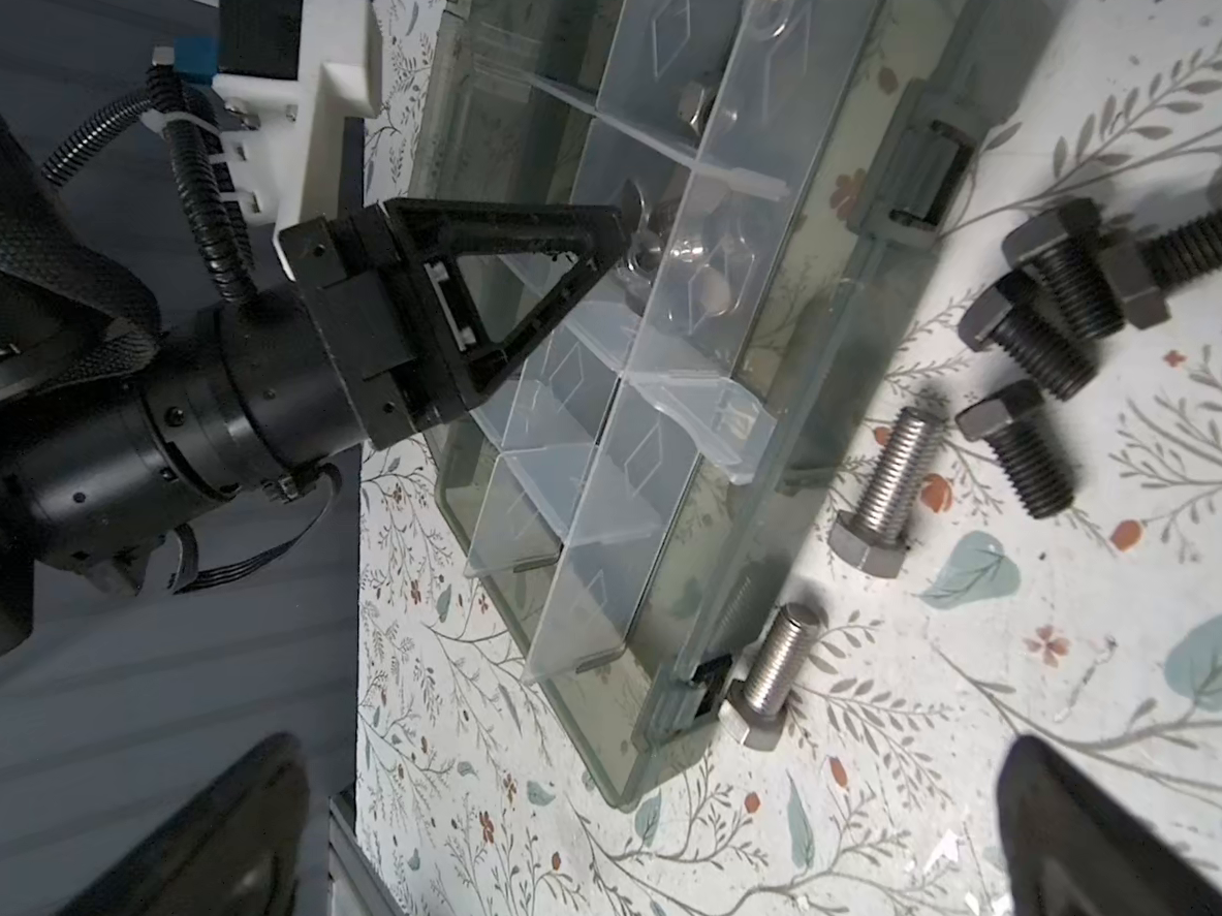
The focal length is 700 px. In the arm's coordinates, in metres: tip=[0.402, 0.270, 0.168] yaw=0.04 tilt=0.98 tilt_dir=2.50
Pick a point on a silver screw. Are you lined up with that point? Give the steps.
Silver screw: at (866, 535)
Spot straight below the gripper: (1064, 598)
Error right in the image ~ -0.049 m
Error up in the image ~ 0.014 m
Image right, in the arm's axes = (cos(yaw), sin(yaw)) = (cos(0.04), sin(0.04)) = (0.999, 0.040)
Image up, in the arm's axes = (-sin(yaw), cos(yaw)) = (-0.040, 0.999)
Move = error right * image right + error up * image up = -0.049 * (0.999, 0.040) + 0.014 * (-0.040, 0.999) = (-0.050, 0.012) m
Goal = tip + move = (0.402, 0.270) + (-0.050, 0.012) = (0.352, 0.282) m
Distance to move = sqrt((-0.050)**2 + 0.012**2) = 0.051 m
Lined up (within 0.02 m)? 0.051 >= 0.02, so no
